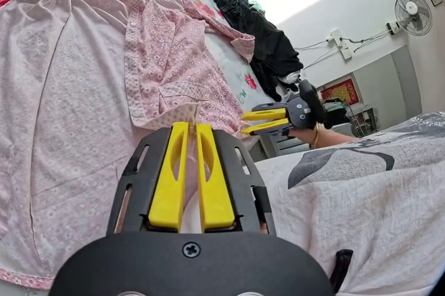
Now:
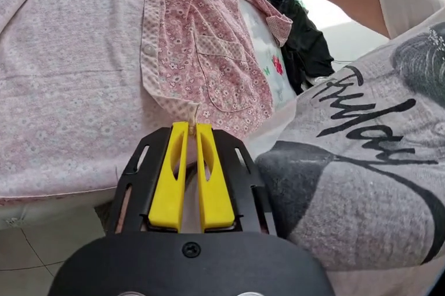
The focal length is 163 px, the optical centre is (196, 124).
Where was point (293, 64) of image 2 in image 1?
[263, 74]
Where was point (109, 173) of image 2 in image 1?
hidden
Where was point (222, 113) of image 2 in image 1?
hidden
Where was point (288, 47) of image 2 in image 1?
[256, 60]
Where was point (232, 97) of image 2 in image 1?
hidden
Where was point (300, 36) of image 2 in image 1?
[263, 42]
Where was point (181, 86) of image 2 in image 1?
hidden
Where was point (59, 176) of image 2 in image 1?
hidden
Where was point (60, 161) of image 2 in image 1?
hidden
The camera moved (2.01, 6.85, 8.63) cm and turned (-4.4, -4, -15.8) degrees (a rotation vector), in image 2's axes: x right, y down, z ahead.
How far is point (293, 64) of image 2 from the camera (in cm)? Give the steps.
Same point in image 1: (263, 74)
Lens distortion: too large to triangulate
Depth by eye ≈ 59.3 cm
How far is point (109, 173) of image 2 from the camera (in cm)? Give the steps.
Same point in image 1: hidden, so can't triangulate
Depth by eye ≈ 16.7 cm
